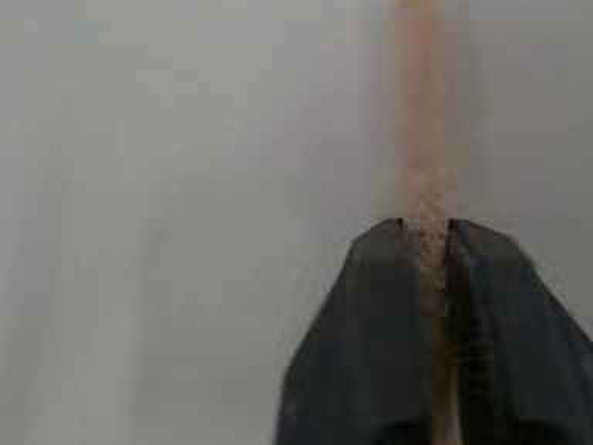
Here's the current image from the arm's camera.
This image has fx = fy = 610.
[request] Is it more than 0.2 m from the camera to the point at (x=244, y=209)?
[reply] No
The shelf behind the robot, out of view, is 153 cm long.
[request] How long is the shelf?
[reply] The shelf is 153 cm long.
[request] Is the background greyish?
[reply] Yes, the background is a plain greyish surface.
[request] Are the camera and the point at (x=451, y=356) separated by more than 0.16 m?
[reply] No
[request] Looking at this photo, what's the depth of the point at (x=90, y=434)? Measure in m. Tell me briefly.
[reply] 0.099 m, roughly.
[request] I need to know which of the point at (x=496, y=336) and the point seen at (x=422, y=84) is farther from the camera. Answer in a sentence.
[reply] The point seen at (x=422, y=84) is the more distant one.
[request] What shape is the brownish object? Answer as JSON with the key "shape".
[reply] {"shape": "long and thin"}
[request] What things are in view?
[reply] A dark two-fingered gripper, a thin brownish strip or stick, and a plain grey surface are in view.
